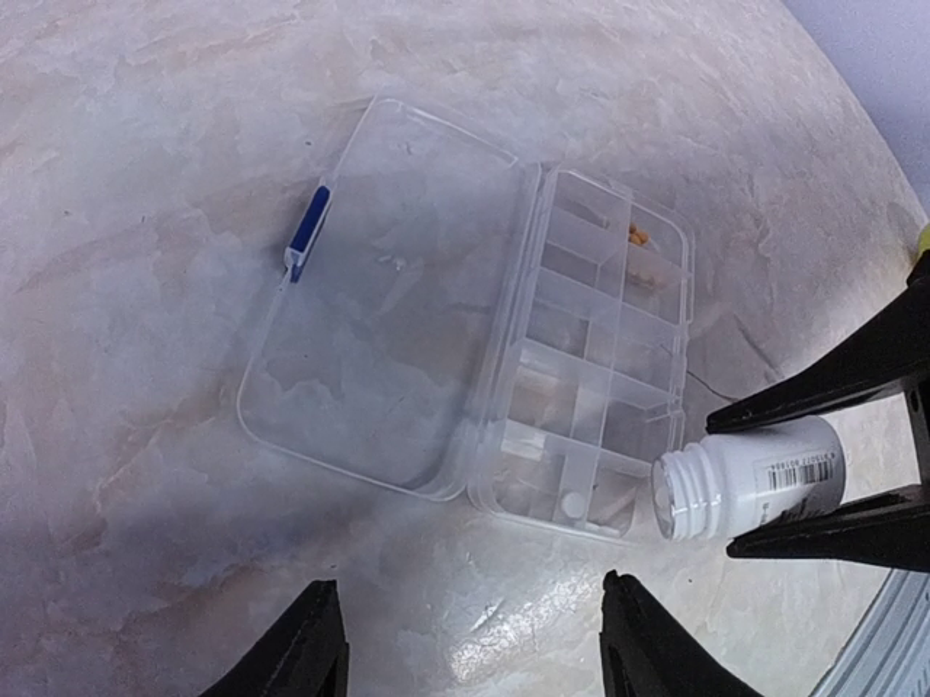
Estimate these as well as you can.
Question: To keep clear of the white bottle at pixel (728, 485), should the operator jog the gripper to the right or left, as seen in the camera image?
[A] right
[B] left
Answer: B

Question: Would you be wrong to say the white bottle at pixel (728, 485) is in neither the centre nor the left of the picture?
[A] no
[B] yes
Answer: A

